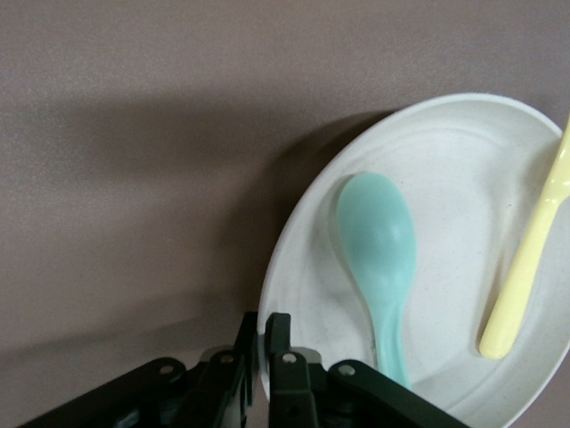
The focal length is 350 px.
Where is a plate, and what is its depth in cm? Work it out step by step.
Pixel: (468, 158)
Edge pixels: (403, 343), (502, 98)
Span in pixels = √((502 − 403)² + (343 − 98)²) = 264 px
Real span ≈ 13.6 cm
Depth = focal length × real span / span in pixels = 350 × 13.6 / 264 = 18.0 cm
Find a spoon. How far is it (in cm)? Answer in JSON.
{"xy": [372, 214], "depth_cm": 15.6}
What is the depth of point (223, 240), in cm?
15.2
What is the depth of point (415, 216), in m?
0.180
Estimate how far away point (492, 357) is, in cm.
20.5
